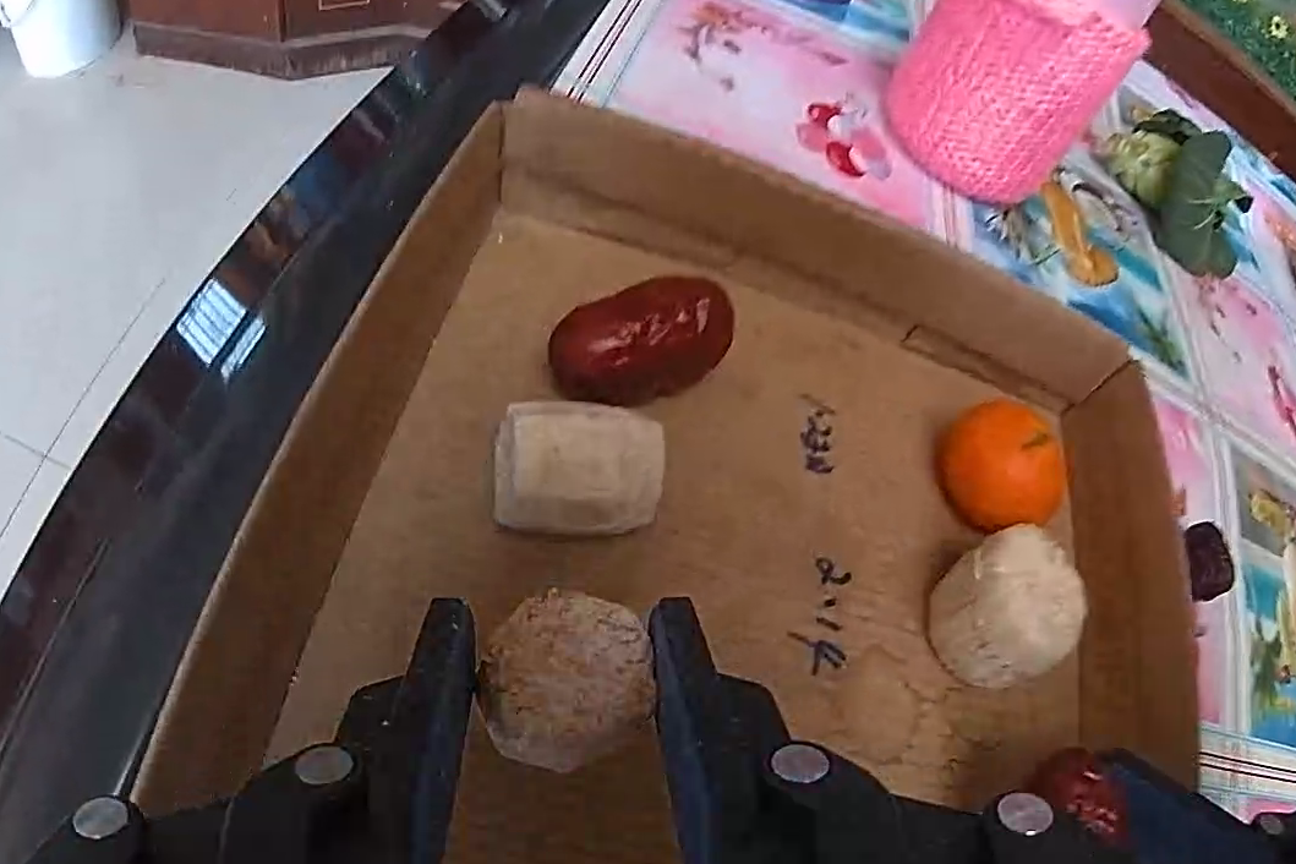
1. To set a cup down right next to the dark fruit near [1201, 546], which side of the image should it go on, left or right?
right
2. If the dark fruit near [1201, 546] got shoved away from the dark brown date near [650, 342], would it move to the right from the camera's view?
yes
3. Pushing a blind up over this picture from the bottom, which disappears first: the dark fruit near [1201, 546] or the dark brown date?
the dark fruit
